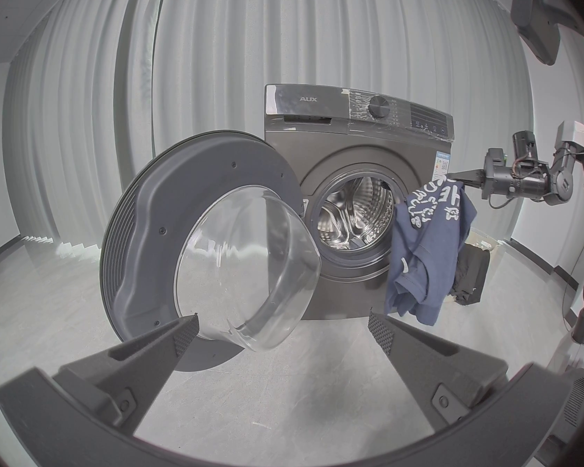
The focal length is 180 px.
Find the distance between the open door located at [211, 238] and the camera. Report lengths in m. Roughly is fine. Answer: approximately 0.21 metres
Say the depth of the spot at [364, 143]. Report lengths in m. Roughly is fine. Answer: approximately 0.44 metres
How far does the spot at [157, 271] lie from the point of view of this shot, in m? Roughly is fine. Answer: approximately 0.17 metres
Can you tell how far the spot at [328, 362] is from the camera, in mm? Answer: approximately 577 millimetres
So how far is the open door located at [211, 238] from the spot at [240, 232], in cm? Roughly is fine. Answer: approximately 4 centimetres
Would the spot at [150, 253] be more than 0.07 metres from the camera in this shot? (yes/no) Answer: yes
